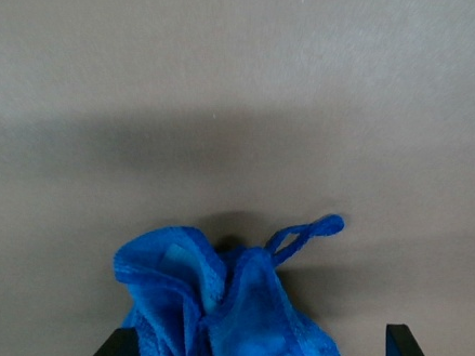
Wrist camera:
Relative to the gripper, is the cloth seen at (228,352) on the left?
yes
